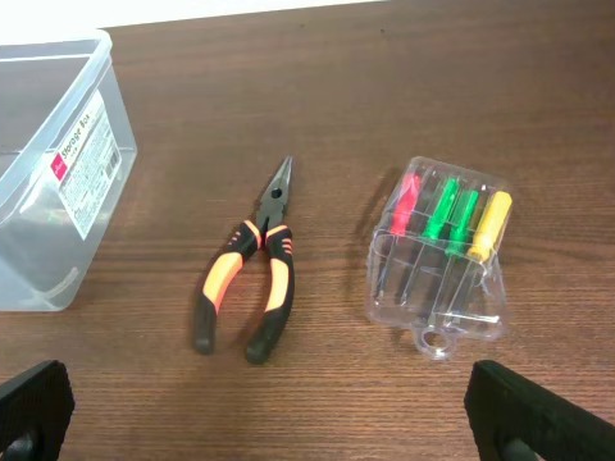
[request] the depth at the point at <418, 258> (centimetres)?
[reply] 27 centimetres
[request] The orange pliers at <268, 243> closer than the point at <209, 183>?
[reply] yep
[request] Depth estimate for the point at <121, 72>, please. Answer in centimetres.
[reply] 45 centimetres
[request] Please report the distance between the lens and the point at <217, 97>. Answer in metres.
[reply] 0.41 metres
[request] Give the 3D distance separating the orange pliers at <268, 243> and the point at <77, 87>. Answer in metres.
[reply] 0.15 metres
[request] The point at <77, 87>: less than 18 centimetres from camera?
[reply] nope
